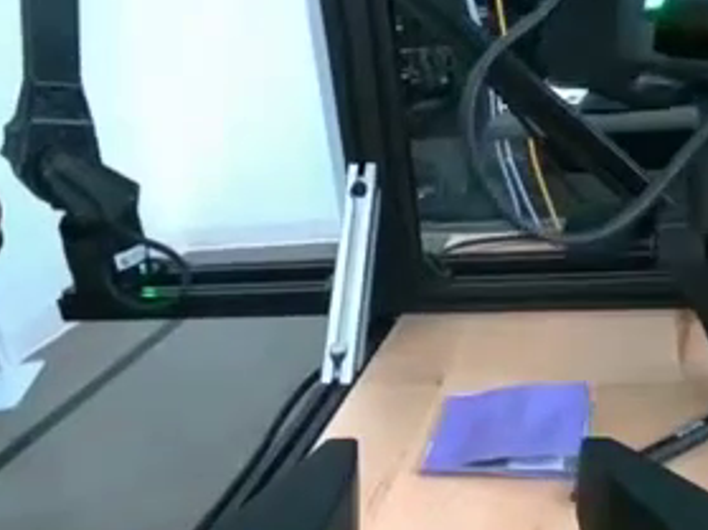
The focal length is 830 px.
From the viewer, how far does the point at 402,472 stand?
0.386 m

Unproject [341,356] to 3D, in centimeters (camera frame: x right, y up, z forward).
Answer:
(-0.7, -5.6, 50.0)

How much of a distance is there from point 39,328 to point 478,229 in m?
2.697

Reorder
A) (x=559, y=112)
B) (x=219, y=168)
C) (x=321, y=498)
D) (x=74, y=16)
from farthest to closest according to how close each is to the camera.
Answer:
(x=219, y=168) → (x=74, y=16) → (x=559, y=112) → (x=321, y=498)

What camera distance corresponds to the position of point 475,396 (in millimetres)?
438

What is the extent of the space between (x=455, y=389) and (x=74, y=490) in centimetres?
178.4

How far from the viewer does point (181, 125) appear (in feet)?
11.123

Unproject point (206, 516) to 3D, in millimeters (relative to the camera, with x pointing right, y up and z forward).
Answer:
(-69, -119, 384)

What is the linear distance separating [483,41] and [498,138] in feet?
0.198

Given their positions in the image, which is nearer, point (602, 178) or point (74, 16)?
point (602, 178)

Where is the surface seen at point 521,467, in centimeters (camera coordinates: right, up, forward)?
(7.7, -9.3, 36.5)

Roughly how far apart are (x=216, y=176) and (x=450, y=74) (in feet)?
9.814

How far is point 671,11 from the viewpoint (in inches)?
14.21

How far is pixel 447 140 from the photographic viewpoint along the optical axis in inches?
21.44

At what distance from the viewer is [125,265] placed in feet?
2.184

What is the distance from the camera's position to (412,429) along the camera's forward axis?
1.386 feet

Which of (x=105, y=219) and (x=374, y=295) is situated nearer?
(x=374, y=295)

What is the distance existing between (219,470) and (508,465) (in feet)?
0.537

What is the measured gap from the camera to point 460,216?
57.2 cm

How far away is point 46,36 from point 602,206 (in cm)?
41.8

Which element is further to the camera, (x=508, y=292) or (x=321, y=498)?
(x=508, y=292)

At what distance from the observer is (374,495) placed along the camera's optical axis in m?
0.371

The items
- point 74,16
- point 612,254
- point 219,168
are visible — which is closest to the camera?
point 612,254
